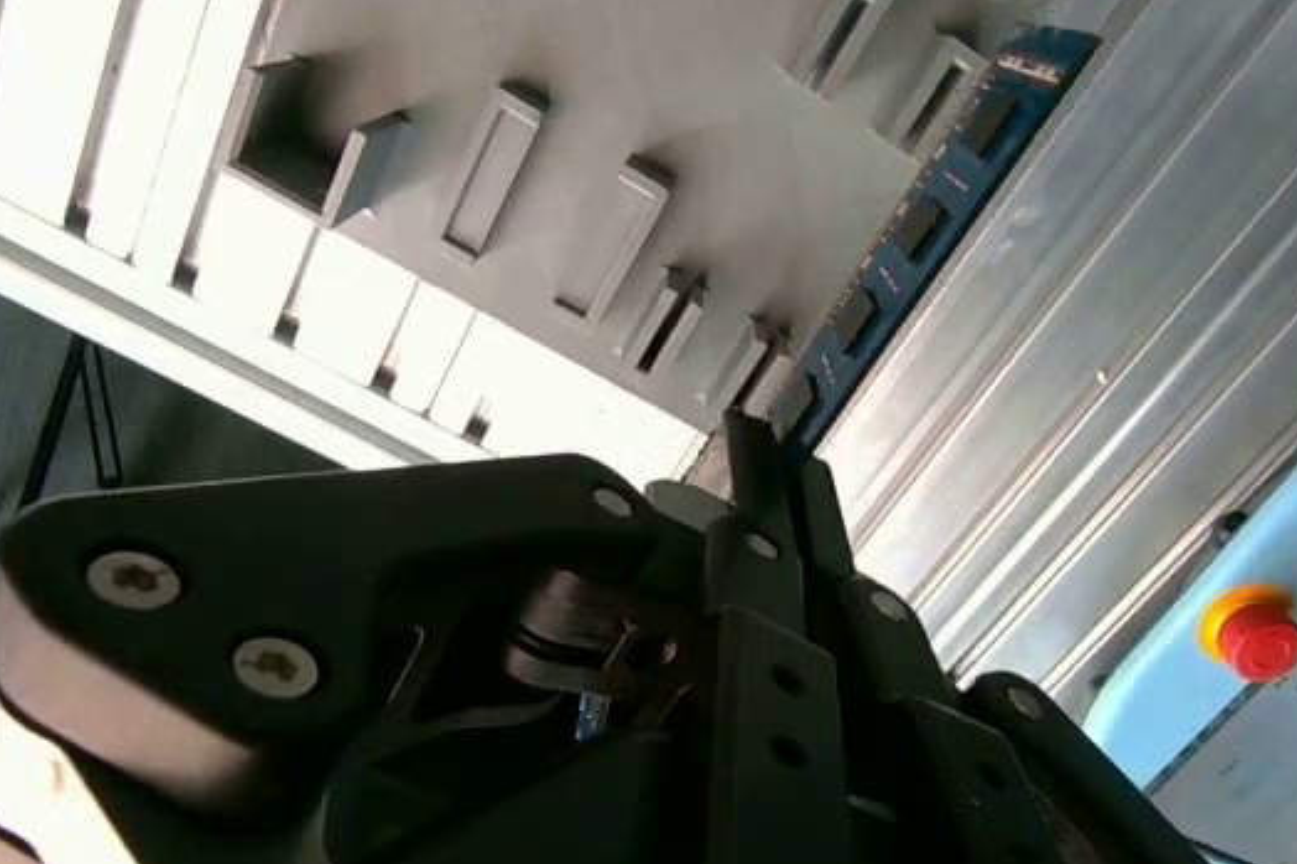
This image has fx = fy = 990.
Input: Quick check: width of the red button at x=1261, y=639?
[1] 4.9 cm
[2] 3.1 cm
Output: 2
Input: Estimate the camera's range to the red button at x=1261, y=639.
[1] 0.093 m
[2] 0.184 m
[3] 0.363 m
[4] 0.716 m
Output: 3
